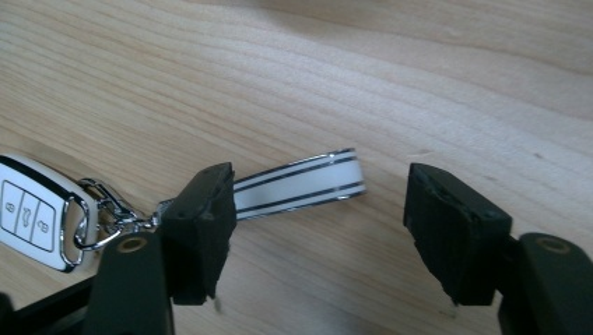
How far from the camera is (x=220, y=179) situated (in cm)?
8.7

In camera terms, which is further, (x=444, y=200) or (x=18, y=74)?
(x=18, y=74)

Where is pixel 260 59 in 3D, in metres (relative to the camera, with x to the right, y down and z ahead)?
(-0.015, -0.047, 0.133)

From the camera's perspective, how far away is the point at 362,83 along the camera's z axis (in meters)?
0.12

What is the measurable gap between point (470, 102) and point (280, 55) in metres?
0.08

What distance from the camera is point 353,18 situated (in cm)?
12.5

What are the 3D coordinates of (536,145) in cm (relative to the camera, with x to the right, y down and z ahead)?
(8.7, -0.8, 10.9)

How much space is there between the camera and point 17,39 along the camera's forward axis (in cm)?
16.4

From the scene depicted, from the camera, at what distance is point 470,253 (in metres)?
0.07

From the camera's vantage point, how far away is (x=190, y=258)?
0.222ft

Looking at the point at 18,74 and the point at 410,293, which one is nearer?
the point at 410,293

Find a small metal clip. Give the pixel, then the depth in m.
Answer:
(108, 210), 0.147 m

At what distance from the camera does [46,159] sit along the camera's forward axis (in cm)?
15.9

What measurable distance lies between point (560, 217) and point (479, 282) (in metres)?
0.07

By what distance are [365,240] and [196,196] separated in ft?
0.24

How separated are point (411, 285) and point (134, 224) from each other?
4.96 inches

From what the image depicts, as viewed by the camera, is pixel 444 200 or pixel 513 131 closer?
pixel 444 200

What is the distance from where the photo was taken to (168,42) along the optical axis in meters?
0.14
